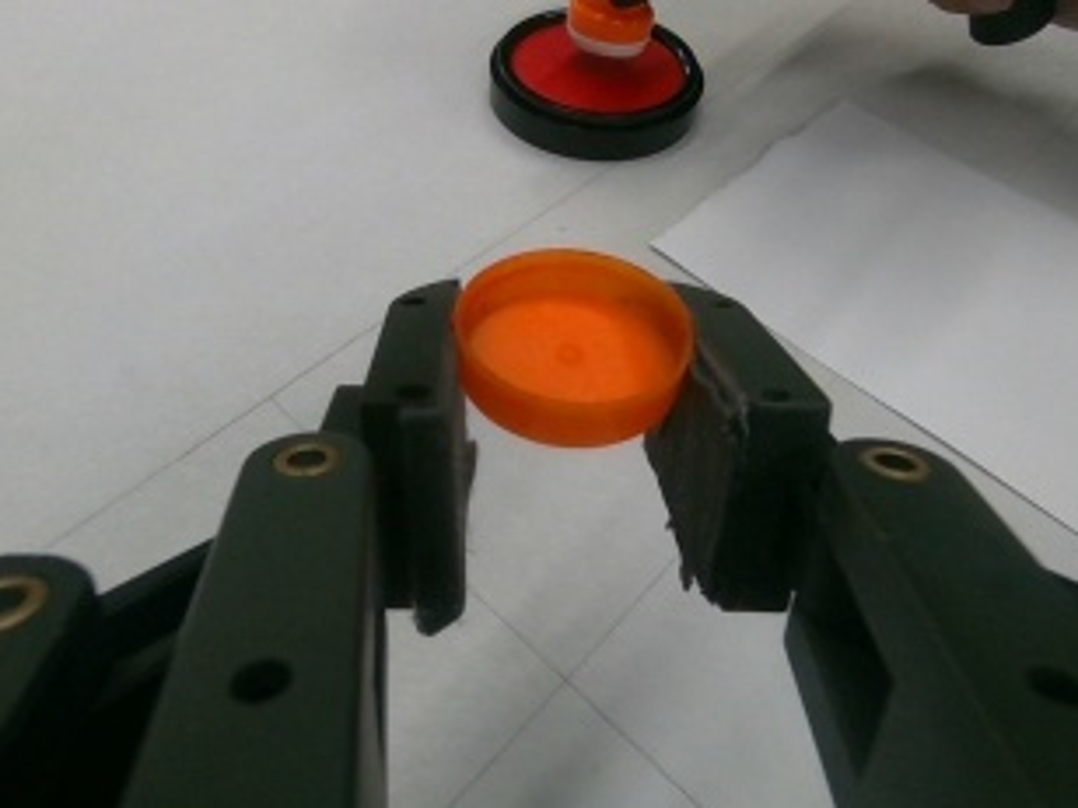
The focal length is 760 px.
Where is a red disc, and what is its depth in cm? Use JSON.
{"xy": [586, 82], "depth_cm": 23.8}
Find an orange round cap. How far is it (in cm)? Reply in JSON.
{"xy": [572, 323], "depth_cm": 10.8}
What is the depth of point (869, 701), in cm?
7.3
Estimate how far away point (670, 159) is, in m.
0.24
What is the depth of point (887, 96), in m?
0.26
